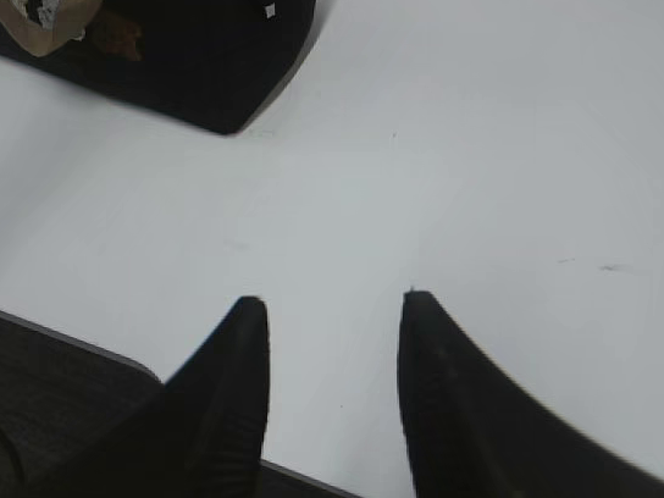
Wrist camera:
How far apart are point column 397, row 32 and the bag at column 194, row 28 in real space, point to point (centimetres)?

~18.9 centimetres

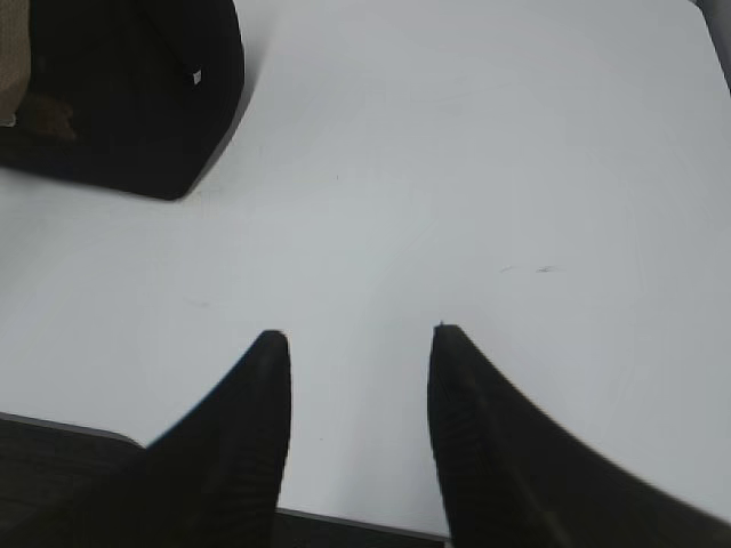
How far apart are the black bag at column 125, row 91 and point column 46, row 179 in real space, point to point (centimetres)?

~11.6 centimetres

